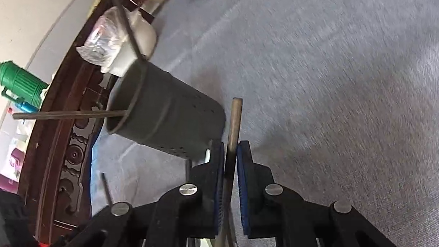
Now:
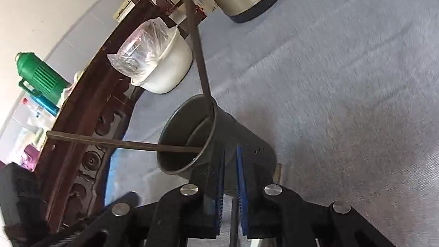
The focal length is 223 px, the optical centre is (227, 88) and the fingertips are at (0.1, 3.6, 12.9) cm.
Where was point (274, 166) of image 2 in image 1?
[223, 123]
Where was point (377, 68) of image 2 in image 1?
[320, 11]
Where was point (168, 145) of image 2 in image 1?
[117, 110]
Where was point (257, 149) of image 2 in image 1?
[196, 103]
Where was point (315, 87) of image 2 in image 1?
[260, 40]
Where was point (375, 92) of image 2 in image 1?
[319, 33]
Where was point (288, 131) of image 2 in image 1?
[236, 86]
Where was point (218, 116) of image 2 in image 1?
[148, 75]
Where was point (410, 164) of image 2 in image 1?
[363, 100]
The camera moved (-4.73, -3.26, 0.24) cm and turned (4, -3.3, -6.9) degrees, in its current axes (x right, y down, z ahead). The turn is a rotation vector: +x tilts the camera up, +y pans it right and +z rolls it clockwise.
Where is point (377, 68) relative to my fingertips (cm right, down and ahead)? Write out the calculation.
In image 1: (320, 11)
Lens distortion: too large to triangulate
Depth ≈ 20.4 cm
Right of the camera ≈ 16.4 cm
Down from the camera ≈ -2.2 cm
From the fingertips = (right, down, depth) - fingertips = (16.4, -2.2, 20.4) - (0.1, 3.6, 12.9) = (16.3, -5.8, 7.5) cm
Between the fingers? no
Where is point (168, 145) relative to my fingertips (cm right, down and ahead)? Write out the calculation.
In image 1: (117, 110)
Lens distortion: too large to triangulate
Depth ≈ 19.5 cm
Right of the camera ≈ -5.4 cm
Down from the camera ≈ 5.2 cm
From the fingertips = (right, down, depth) - fingertips = (-5.4, 5.2, 19.5) - (0.1, 3.6, 12.9) = (-5.5, 1.6, 6.6) cm
Between the fingers? no
